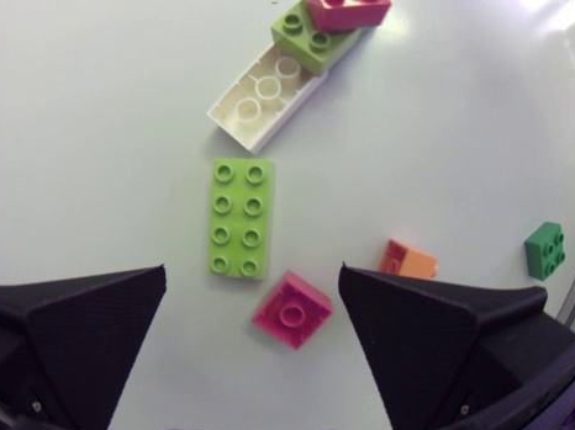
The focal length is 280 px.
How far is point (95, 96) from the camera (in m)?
0.181
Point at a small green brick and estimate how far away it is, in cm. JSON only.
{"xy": [242, 178], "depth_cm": 14.3}
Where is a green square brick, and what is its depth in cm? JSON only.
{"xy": [314, 47], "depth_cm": 10.9}
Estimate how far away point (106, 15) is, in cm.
17.9
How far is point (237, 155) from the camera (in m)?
0.162
